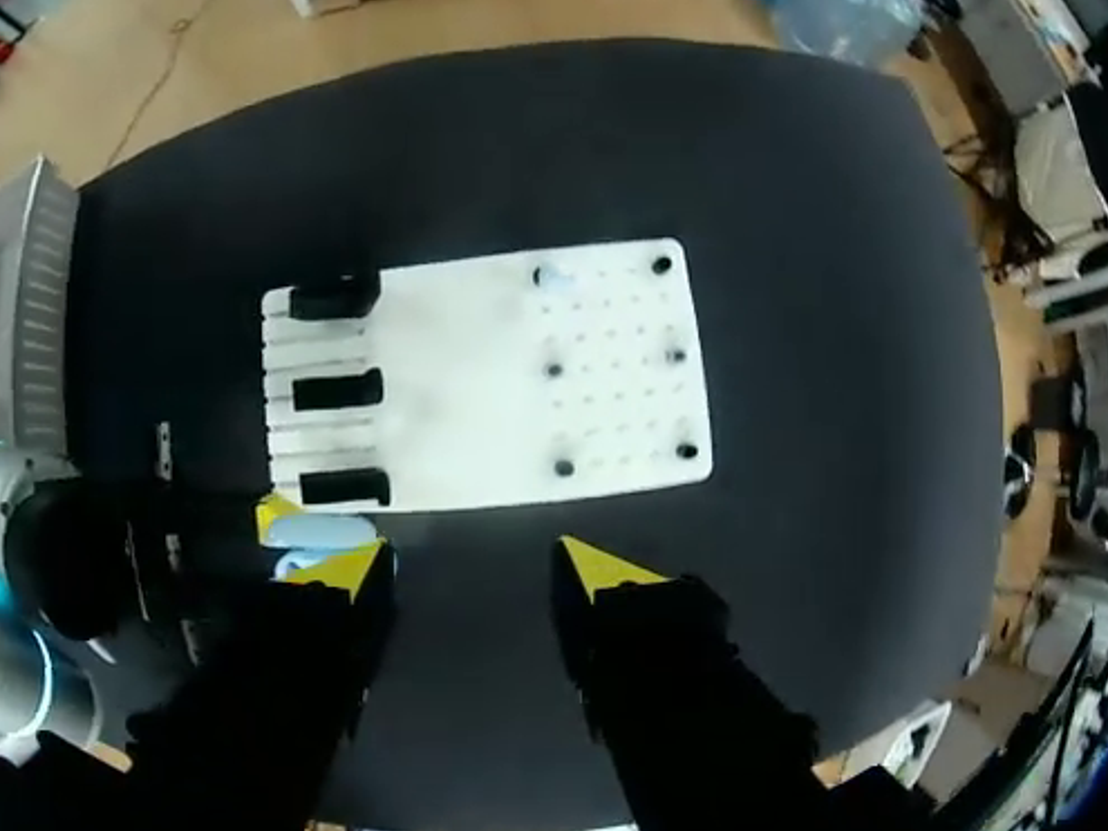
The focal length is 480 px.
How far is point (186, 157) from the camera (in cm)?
33.9
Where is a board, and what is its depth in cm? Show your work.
Position in the image: (520, 379)
Edge pixels: (470, 259), (496, 506)
Apparent size = √((496 − 470)² + (506 − 259)²) = 248 px
Real size ≈ 16.0 cm
Depth = focal length × real size / apparent size = 480 × 16.0 / 248 = 31.0 cm
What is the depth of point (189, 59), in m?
1.233
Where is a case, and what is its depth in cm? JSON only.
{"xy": [323, 531], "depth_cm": 17.4}
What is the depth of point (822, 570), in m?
0.270
